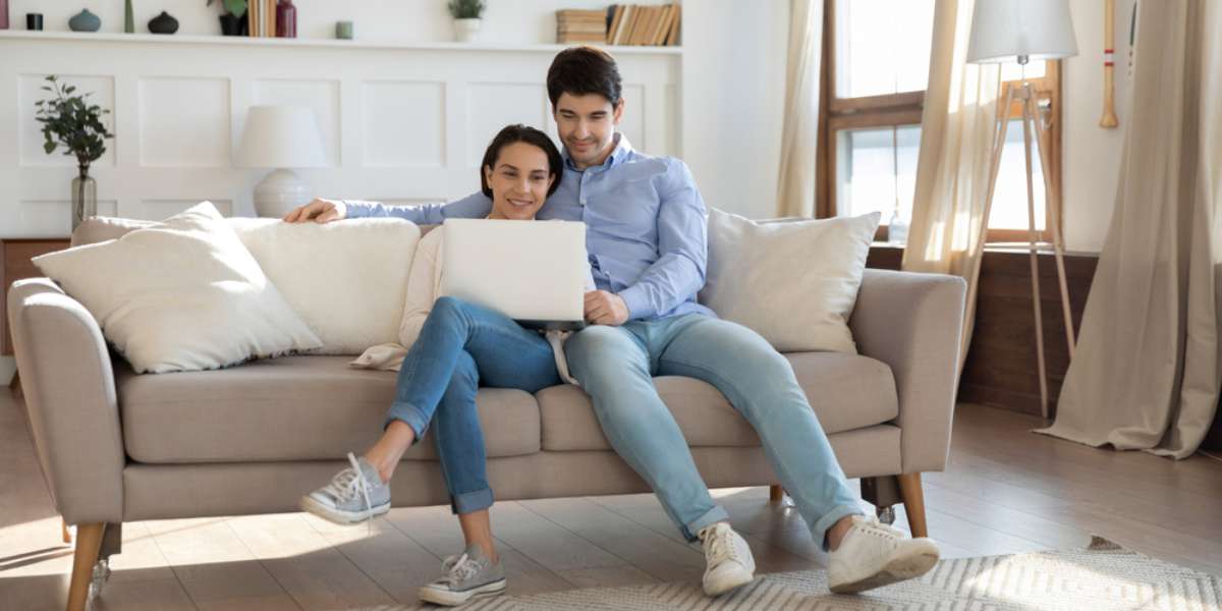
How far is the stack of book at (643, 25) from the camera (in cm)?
624.2
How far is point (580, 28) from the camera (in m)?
6.16
